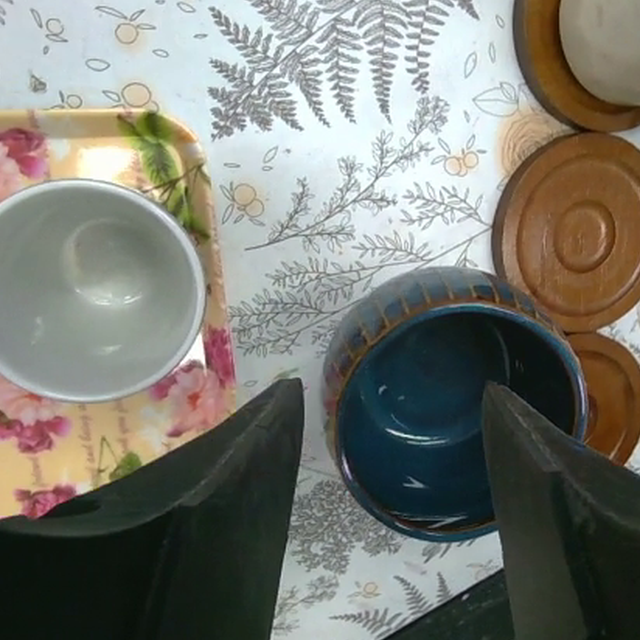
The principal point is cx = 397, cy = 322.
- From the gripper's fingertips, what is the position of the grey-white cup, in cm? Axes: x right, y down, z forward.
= (-13.5, -3.4, 11.0)
